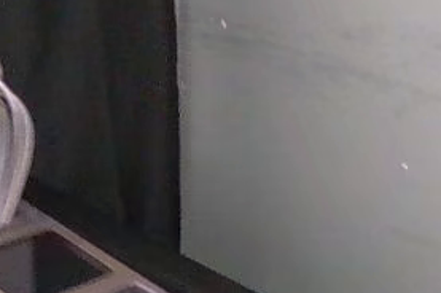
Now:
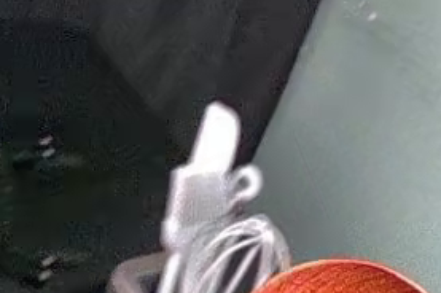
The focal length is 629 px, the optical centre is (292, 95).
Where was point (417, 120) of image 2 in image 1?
[297, 93]
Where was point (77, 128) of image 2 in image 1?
out of view
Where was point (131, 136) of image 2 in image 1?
hidden
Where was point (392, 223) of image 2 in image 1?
[319, 204]
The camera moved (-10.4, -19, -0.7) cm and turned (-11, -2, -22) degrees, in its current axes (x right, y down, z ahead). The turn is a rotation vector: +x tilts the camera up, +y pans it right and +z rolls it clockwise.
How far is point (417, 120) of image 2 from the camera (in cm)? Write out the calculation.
Same point in image 1: (297, 93)
Lens distortion: small
Without the rotation = (297, 93) rotated by (11, 2, 22) degrees = (342, -20)
Shift in y = -20 - 120 = -140 px
Pixels from centre = -20 - 95 = -115 px
Depth = (focal length * move down - pixels from centre * move ahead) / shift = (629 * (-19) - (-115) * (-0.7)) / (-140) = (-11951 - 80.5) / (-140) = -12031.5 / (-140) = 85.9 cm
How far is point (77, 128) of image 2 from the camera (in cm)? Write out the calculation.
Same point in image 1: out of view, so can't triangulate
Depth ≈ 71.8 cm
